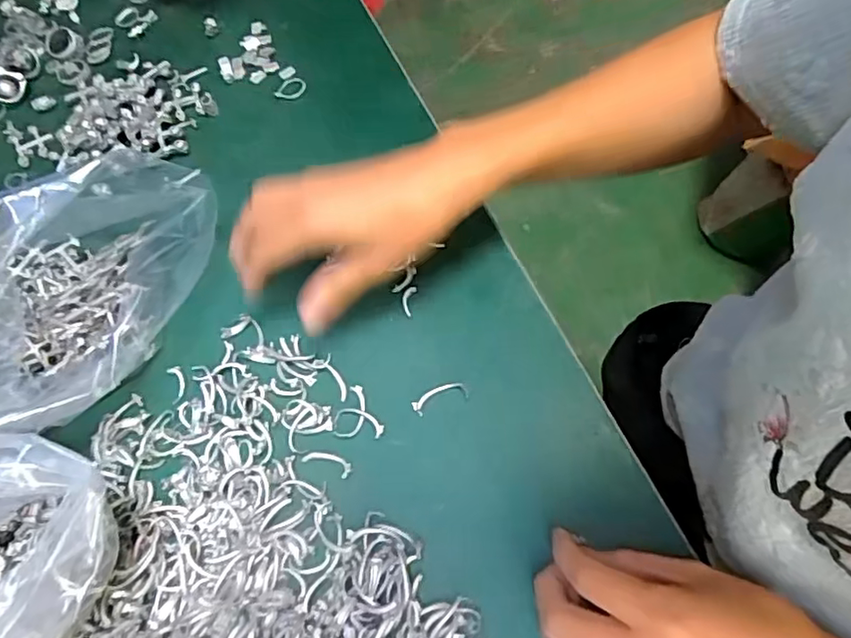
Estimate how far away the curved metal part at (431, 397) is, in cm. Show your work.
Edge pixels: (411, 407), (464, 387)
Physical size ≈ 3.3 cm
Size in the image = √((464 - 411)² + (407 - 387)²) = 57 px
Focal length ≈ 590 px
Distance = focal length · physical size / size in the image = 590 · 3.3 / 57 = 34.2 cm
